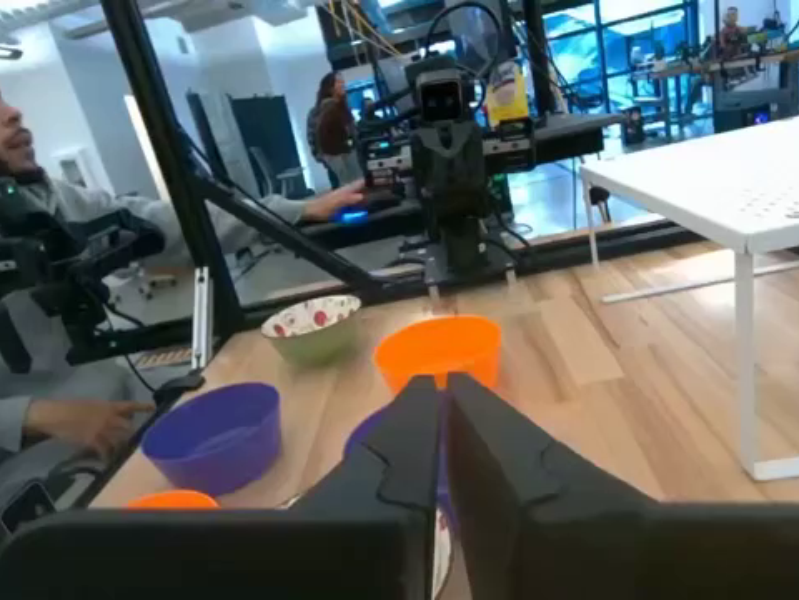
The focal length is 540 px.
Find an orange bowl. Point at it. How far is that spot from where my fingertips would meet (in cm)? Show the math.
Where the fingertips would meet: pixel (445, 398), depth ≈ 10.9 cm
Orange bowl: pixel (448, 344), depth ≈ 52.6 cm
Ahead = object depth - fingertip depth = 52.6 - 10.9 = 41.7 cm
Right of the fingertips ≈ 4.4 cm
Down from the fingertips ≈ 1.9 cm
Distance = √(ahead² + right² + down²) = √(41.7² + 4.4² + 1.9²) = 42.0 cm
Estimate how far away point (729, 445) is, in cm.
35.0
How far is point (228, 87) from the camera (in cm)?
426.2
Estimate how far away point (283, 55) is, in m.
4.21
